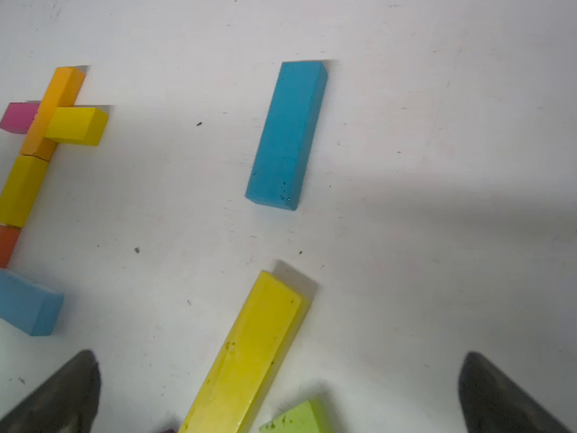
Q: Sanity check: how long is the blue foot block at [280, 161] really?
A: Estimated 0.091 m.
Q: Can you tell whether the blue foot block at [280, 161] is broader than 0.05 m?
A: No.
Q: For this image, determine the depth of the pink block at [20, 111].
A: It's about 0.382 m away.
